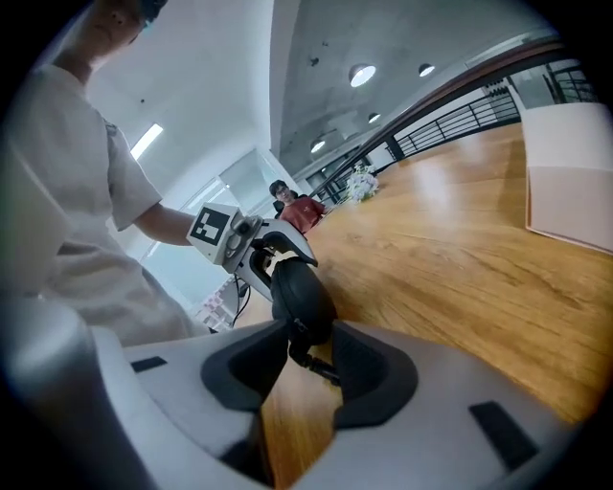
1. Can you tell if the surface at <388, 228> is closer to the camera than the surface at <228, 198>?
Yep
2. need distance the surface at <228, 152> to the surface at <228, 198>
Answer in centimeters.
84.3 cm
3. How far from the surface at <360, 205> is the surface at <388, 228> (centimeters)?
24.4 cm
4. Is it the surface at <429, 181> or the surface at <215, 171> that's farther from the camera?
The surface at <215, 171>
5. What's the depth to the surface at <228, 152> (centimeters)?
211.5 cm
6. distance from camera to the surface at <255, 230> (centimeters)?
22.0 cm
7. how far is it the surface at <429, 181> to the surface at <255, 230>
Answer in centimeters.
36.9 cm
